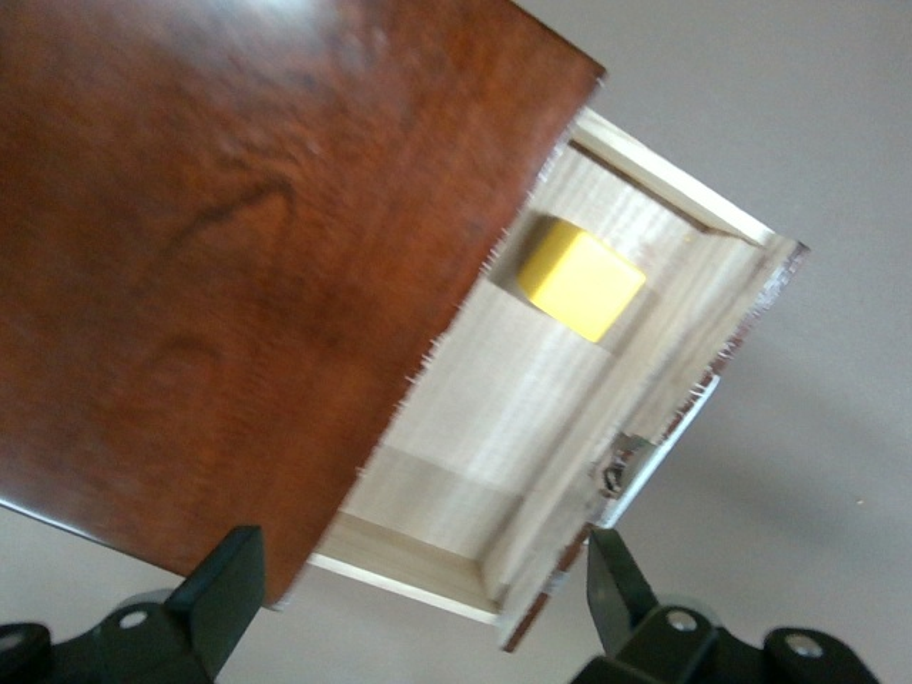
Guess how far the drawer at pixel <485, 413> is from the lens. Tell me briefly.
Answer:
Along the camera's viewing axis, the drawer at pixel <485, 413> is 39.2 centimeters out.
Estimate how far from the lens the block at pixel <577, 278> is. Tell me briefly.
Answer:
The block at pixel <577, 278> appears at a camera distance of 30.9 centimeters.
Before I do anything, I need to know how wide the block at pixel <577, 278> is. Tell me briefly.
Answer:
The block at pixel <577, 278> has a width of 6.6 centimeters.
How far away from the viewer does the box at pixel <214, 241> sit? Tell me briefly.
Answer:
The box at pixel <214, 241> lies at roughly 25.4 centimeters from the camera.
